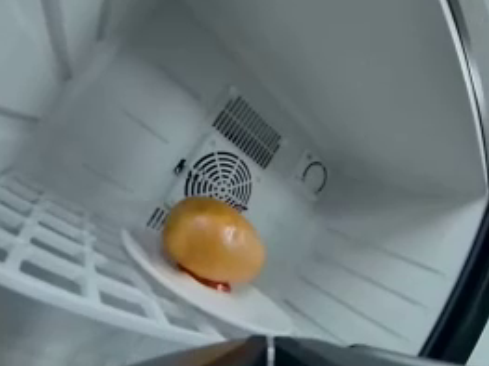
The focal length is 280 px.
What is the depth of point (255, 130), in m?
0.32
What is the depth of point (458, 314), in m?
0.26
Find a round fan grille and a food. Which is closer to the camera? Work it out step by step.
Round fan grille: at (220, 175), depth ≈ 30.8 cm
Food: at (211, 242), depth ≈ 19.5 cm
Compare the depths: 19.5 < 30.8
Answer: food
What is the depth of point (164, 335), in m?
0.12
